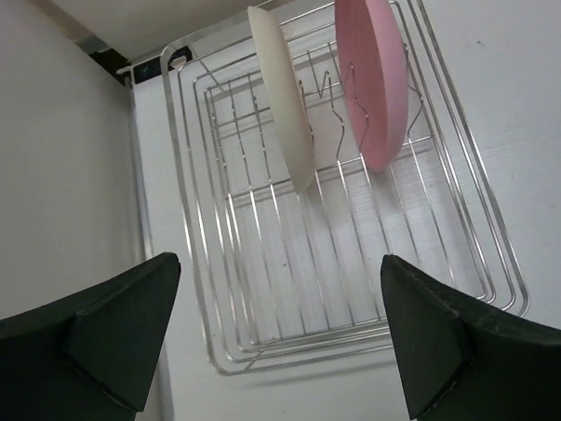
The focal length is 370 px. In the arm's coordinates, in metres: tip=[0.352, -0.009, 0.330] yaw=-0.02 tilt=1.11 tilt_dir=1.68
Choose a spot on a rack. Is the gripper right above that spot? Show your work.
Rack: pixel (286, 262)
Where the gripper would land: (350, 286)
Gap right in the picture ~ -0.083 m
Gap up in the picture ~ 0.032 m
Picture right, in the arm's axes = (cos(yaw), sin(yaw)) = (cos(-0.02), sin(-0.02)) = (1.000, -0.020)
Picture up, in the arm's axes = (-sin(yaw), cos(yaw)) = (0.020, 1.000)
Move = gap right * picture right + gap up * picture up = -0.083 * (1.000, -0.020) + 0.032 * (0.020, 1.000) = (-0.082, 0.034) m
Goal = tip + move = (0.352, -0.009) + (-0.082, 0.034) = (0.270, 0.025) m
Length of the move = sqrt((-0.082)**2 + 0.034**2) = 0.089 m
Lined up (within 0.02 m)? 0.089 >= 0.02, so no
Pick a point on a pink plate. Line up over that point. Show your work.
Pink plate: pixel (373, 64)
Where the gripper would land: (350, 286)
Gap right in the picture ~ 0.041 m
Gap up in the picture ~ 0.184 m
Picture right, in the arm's axes = (cos(yaw), sin(yaw)) = (cos(-0.02), sin(-0.02)) = (1.000, -0.020)
Picture up, in the arm's axes = (-sin(yaw), cos(yaw)) = (0.020, 1.000)
Move = gap right * picture right + gap up * picture up = 0.041 * (1.000, -0.020) + 0.184 * (0.020, 1.000) = (0.045, 0.183) m
Goal = tip + move = (0.352, -0.009) + (0.045, 0.183) = (0.397, 0.174) m
Length of the move = sqrt(0.045**2 + 0.183**2) = 0.188 m
Already lined up (within 0.02 m)? 0.188 >= 0.02, so no
